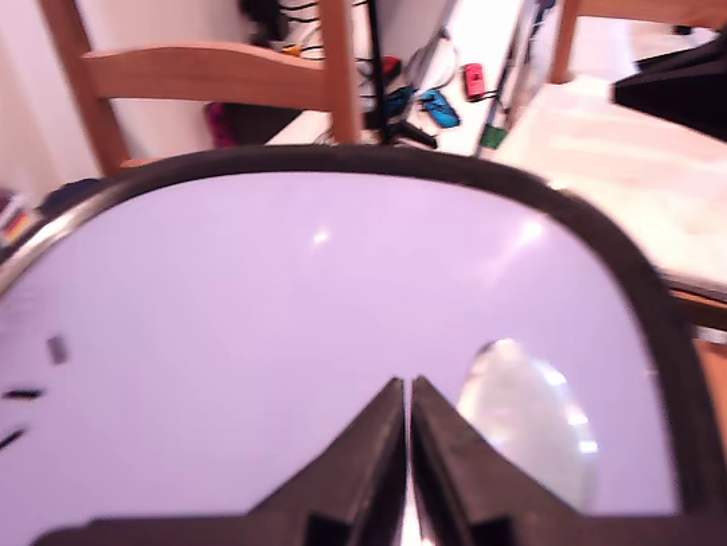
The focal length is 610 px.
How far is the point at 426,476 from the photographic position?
106mm

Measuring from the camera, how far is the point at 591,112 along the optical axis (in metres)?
1.053

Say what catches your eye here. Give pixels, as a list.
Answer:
- round metal button (528, 421)

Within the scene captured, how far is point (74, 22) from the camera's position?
614 millimetres

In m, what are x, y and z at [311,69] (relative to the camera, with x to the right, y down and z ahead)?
(-0.051, -0.199, 0.589)

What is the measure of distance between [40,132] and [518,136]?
0.711 m

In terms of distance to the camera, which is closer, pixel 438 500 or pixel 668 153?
pixel 438 500

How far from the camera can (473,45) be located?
1360 mm

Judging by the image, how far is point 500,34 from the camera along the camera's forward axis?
1.381 metres

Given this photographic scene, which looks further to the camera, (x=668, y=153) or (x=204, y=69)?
(x=668, y=153)

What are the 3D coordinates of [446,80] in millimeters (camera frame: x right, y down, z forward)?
(174, -403, 1252)

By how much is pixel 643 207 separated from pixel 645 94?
59.2 cm

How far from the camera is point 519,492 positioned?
8.4cm

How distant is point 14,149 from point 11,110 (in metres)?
0.041

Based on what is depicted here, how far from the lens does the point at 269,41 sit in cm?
118.7

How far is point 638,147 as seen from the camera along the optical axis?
97.7cm

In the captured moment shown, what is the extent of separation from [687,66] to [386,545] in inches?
13.20
